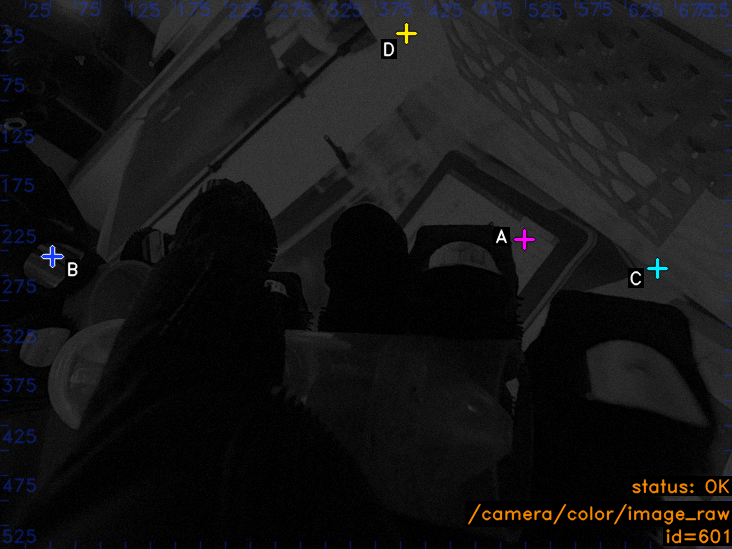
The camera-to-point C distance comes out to 479 mm.
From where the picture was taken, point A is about 759 mm away.
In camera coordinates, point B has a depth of 120 mm.
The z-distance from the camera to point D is 619 mm.
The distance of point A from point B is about 745 mm.
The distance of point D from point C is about 464 mm.
